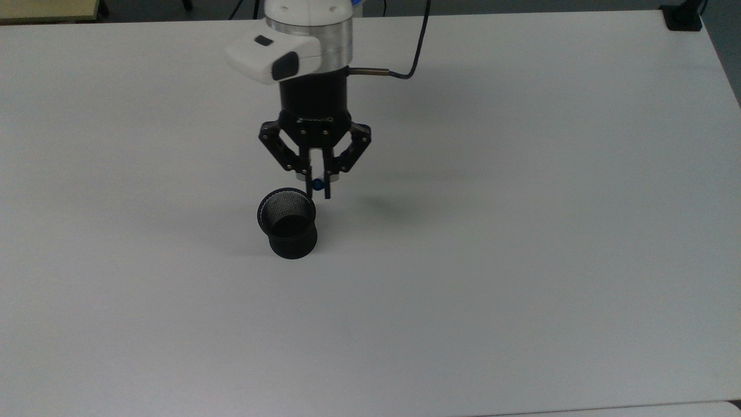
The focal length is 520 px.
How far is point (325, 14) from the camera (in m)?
0.483
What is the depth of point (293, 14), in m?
0.481
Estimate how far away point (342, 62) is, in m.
0.523
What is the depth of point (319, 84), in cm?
53.0
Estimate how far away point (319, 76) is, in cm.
53.6
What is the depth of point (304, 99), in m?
0.540
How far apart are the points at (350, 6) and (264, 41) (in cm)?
9.2
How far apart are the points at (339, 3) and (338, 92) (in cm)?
9.4
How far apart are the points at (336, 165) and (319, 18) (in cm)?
19.1
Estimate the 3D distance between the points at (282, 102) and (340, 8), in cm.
12.3
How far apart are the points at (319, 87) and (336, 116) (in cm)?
5.4
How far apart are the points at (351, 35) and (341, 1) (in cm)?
4.2
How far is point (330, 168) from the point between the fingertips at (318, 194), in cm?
5.3
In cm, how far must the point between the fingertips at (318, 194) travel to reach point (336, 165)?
5.5
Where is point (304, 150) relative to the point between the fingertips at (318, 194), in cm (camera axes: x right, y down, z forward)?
-1.0, -4.9, -6.0
